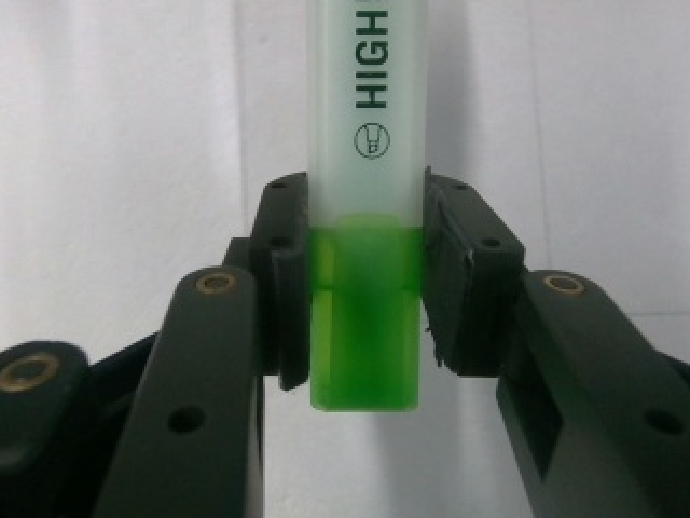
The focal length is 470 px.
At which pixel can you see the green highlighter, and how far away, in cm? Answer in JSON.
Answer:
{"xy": [367, 216], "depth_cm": 9.0}

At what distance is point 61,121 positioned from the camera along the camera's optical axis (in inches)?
6.41

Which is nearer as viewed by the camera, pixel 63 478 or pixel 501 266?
pixel 63 478

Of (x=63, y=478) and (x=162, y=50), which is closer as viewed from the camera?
(x=63, y=478)

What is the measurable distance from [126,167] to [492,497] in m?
0.158

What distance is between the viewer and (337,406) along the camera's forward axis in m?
0.092

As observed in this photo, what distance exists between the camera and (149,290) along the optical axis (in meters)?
0.156

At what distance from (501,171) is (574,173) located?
21 millimetres

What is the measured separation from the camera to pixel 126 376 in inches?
2.72

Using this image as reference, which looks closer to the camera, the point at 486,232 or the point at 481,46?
the point at 486,232

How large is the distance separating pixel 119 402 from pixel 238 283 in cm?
2.4

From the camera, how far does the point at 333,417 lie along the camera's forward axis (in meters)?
0.146

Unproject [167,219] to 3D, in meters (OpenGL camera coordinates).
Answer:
(-0.060, 0.013, -0.156)

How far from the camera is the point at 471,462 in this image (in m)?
0.140

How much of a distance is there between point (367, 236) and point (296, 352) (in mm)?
26

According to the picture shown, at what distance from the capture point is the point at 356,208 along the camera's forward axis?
9.0 centimetres

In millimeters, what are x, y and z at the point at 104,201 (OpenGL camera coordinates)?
(-83, 20, -159)

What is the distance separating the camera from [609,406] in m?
0.055
